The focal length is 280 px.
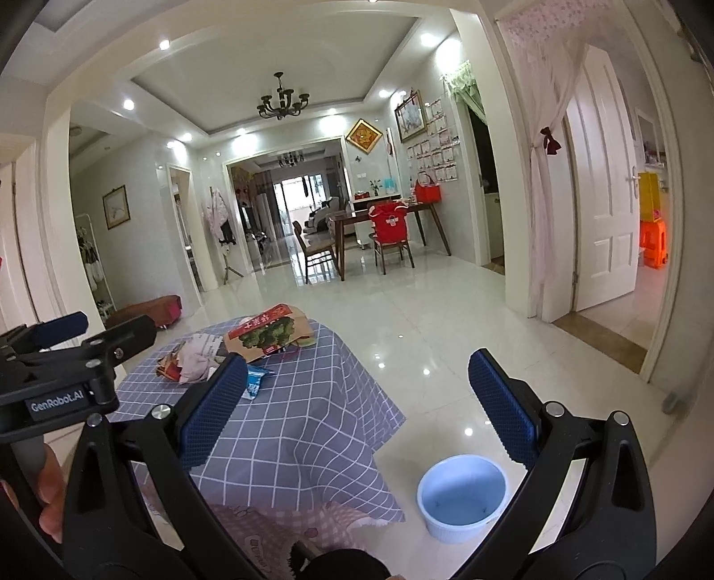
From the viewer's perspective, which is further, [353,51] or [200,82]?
[353,51]

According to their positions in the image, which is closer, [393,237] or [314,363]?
[314,363]

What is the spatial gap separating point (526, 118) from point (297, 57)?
241.2 centimetres

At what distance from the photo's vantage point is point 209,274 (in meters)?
3.969

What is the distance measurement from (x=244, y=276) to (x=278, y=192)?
5.872 feet

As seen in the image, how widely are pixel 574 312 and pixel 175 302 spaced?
3976mm

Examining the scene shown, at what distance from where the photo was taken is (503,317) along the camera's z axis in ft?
5.694

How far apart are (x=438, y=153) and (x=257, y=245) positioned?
354.1 cm

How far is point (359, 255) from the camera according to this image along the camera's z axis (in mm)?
4295

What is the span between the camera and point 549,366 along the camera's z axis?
1.133 metres

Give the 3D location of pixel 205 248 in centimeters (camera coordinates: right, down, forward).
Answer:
(-242.9, -40.8, 387.2)

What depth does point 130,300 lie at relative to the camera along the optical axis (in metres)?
2.671

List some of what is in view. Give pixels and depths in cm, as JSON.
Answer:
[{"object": "pail", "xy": [462, 495], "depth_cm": 60.3}]

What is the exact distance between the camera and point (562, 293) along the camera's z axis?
57.47 inches

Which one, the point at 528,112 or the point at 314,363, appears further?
the point at 528,112

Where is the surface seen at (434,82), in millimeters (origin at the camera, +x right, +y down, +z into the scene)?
(855, -2174, 2490)

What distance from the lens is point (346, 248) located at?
491.1 centimetres

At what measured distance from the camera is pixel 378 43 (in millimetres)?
2177
